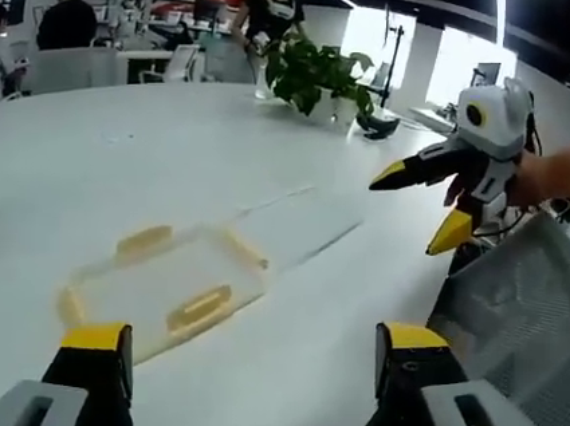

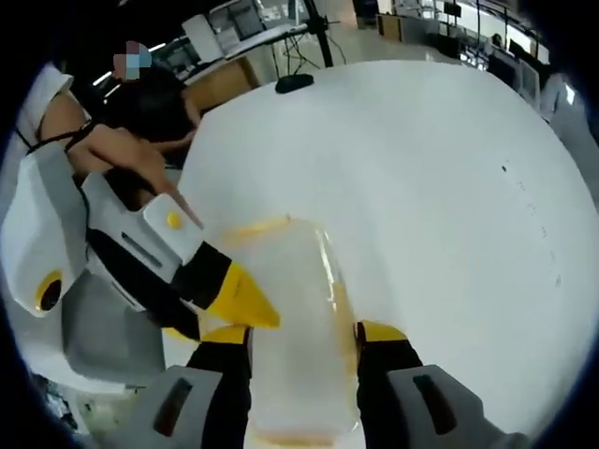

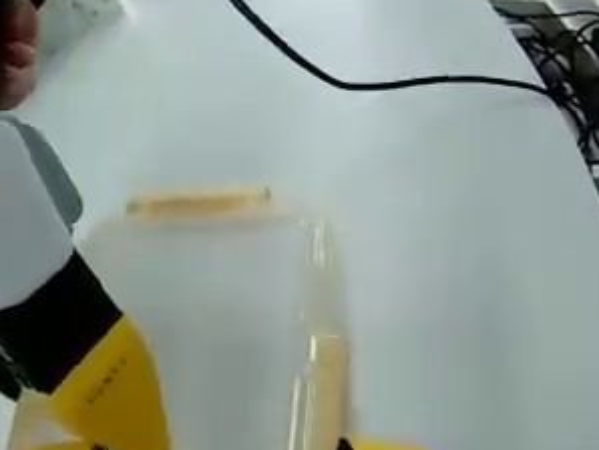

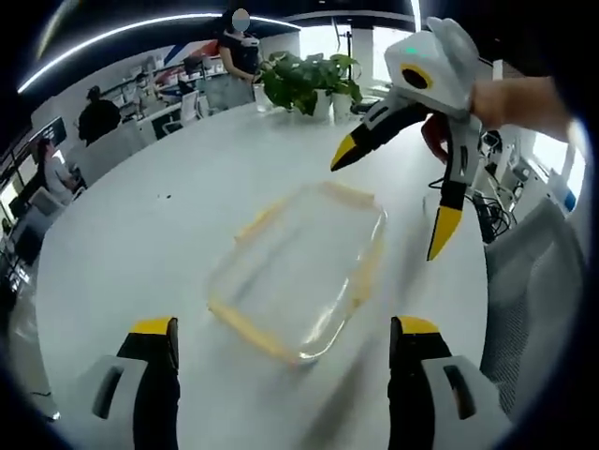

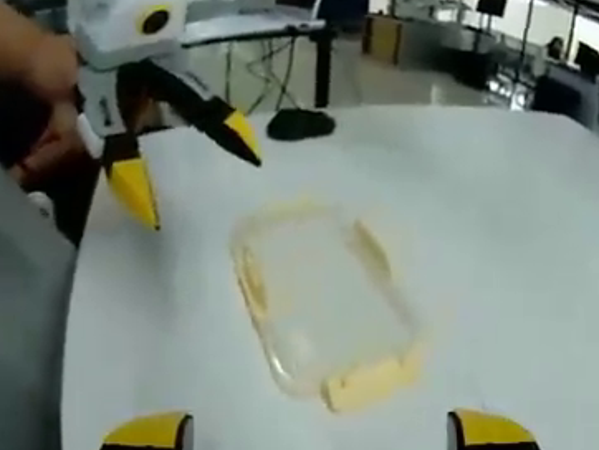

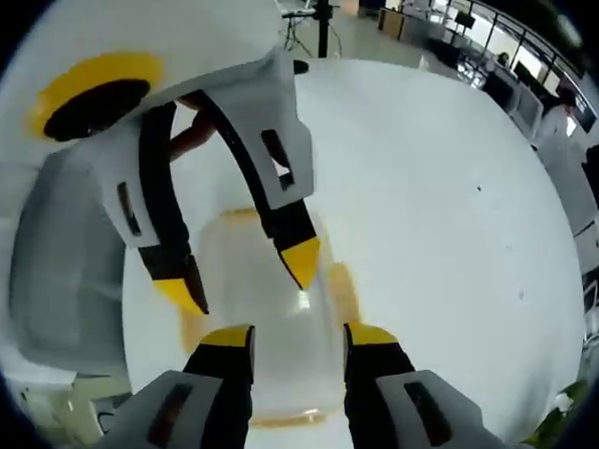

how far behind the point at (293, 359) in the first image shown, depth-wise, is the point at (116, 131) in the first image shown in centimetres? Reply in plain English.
The difference in camera distance, the point at (116, 131) in the first image shown minus the point at (293, 359) in the first image shown, is 30.1 cm.
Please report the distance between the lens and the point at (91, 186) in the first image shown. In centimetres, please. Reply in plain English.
The photo places the point at (91, 186) in the first image shown at a depth of 33.7 cm.
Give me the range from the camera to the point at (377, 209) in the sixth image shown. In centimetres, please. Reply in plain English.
The point at (377, 209) in the sixth image shown sits 25.7 cm from the camera.
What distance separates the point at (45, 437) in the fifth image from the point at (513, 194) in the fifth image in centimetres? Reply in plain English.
The segment joining the point at (45, 437) in the fifth image and the point at (513, 194) in the fifth image has a length of 55.2 cm.
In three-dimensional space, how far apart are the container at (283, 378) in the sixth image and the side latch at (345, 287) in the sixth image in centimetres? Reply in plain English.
The 3D distance between the container at (283, 378) in the sixth image and the side latch at (345, 287) in the sixth image comes to 11.9 cm.
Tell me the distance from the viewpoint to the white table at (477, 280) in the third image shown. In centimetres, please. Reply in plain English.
The distance between the lens and the white table at (477, 280) in the third image shown is 20.2 cm.
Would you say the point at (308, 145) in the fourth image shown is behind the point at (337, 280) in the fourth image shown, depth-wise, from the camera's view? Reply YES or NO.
YES
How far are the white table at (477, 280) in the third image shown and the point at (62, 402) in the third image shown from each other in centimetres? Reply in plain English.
The white table at (477, 280) in the third image shown and the point at (62, 402) in the third image shown are 18.9 cm apart.
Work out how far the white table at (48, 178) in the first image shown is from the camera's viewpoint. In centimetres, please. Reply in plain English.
The estimated depth of the white table at (48, 178) in the first image shown from the camera is 32.4 cm.
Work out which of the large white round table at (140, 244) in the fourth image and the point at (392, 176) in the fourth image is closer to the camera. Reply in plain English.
Of the large white round table at (140, 244) in the fourth image and the point at (392, 176) in the fourth image, the camera is closer to the large white round table at (140, 244) in the fourth image.
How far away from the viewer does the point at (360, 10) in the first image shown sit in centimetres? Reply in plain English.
The estimated depth of the point at (360, 10) in the first image shown from the camera is 405.5 cm.
